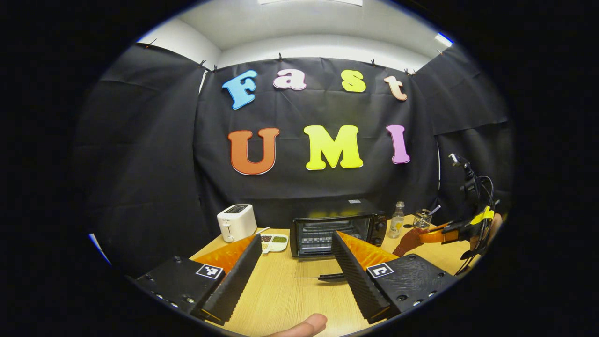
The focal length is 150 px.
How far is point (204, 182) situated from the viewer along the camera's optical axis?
0.769 metres

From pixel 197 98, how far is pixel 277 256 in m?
1.047

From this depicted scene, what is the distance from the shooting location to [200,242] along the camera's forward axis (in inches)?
25.59

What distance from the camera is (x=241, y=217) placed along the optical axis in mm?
551

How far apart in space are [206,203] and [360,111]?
115.5 cm

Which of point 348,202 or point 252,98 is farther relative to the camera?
point 252,98

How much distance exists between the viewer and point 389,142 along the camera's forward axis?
796 millimetres

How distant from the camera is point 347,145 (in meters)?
0.807

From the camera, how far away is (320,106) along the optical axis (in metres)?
0.812

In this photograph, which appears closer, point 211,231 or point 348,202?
point 348,202

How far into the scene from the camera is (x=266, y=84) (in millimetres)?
794

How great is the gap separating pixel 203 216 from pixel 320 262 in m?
0.721

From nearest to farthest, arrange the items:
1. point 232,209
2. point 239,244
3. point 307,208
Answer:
point 239,244
point 307,208
point 232,209

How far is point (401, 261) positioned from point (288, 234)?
2.243 feet

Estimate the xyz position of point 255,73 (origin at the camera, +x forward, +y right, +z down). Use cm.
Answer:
(78.1, -29.0, -76.0)

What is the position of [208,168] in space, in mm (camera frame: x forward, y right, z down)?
(744, -509, -20)

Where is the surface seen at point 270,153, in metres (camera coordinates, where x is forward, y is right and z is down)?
(0.800, -0.151, -0.112)

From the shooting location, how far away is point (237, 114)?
0.794 meters

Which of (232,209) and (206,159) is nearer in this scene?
(232,209)

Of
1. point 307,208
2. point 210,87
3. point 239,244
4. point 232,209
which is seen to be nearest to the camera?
point 239,244

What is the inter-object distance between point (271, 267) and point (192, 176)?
25.93 inches

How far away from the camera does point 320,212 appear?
483mm

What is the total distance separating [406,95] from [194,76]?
58.51 inches
